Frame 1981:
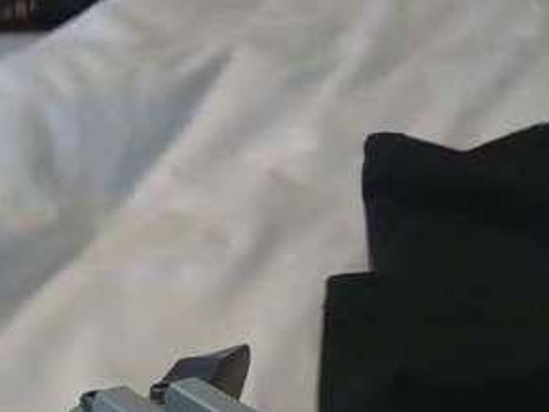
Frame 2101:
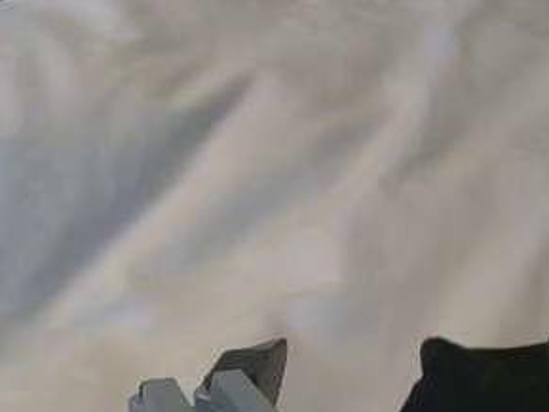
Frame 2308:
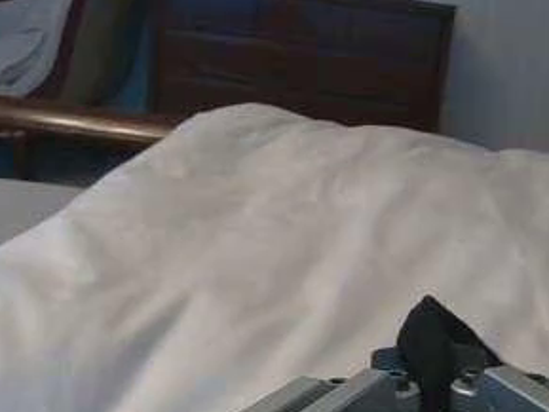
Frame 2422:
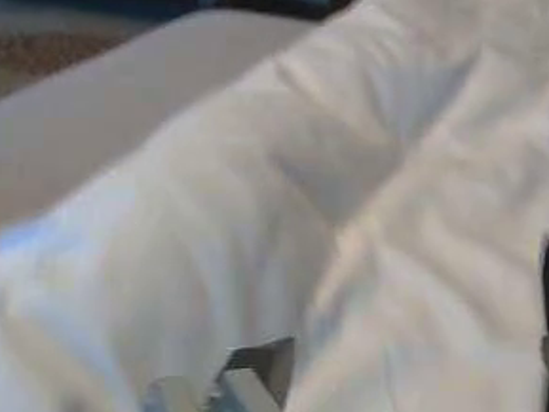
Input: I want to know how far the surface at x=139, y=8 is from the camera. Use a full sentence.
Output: From where the picture was taken, the surface at x=139, y=8 is about 349.7 cm away.
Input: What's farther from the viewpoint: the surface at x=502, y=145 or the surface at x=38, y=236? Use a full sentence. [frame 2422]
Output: Seen from the camera, of the surface at x=502, y=145 and the surface at x=38, y=236 the further one is the surface at x=502, y=145.
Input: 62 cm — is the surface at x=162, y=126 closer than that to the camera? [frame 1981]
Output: yes
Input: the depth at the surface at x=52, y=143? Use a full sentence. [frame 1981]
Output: The surface at x=52, y=143 appears at a camera distance of 43.9 cm.
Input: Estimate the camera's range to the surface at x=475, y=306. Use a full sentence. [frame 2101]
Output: The surface at x=475, y=306 has a depth from the camera of 31.5 cm.
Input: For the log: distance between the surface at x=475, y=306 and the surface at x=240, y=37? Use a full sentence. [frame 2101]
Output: Taking depth into account, the surface at x=475, y=306 and the surface at x=240, y=37 are 29.0 cm apart.
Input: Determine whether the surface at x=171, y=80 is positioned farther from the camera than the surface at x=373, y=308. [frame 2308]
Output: yes
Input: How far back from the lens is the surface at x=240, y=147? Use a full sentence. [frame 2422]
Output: The camera sees the surface at x=240, y=147 at a depth of 39.8 cm.
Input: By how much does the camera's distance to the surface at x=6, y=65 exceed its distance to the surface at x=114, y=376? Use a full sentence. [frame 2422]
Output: Measured from the camera, the surface at x=6, y=65 sits behind the surface at x=114, y=376 by 243.9 cm.
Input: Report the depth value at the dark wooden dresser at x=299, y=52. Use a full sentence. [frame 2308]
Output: The depth of the dark wooden dresser at x=299, y=52 is 286.6 cm.
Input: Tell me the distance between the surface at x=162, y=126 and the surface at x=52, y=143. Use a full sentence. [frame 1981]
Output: Going straight from the surface at x=162, y=126 to the surface at x=52, y=143 covers 7.8 cm.
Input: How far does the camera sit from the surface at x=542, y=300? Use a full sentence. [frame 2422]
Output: In camera coordinates, the surface at x=542, y=300 has a depth of 36.1 cm.
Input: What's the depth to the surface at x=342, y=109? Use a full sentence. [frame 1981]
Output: The distance from the camera to the surface at x=342, y=109 is 50.6 cm.
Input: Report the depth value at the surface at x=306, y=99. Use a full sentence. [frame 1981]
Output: The surface at x=306, y=99 lies at roughly 52.9 cm from the camera.
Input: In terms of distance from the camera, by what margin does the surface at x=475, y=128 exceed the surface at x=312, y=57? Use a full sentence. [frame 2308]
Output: Seen from the camera, the surface at x=475, y=128 lies further off than the surface at x=312, y=57 by about 48.1 cm.
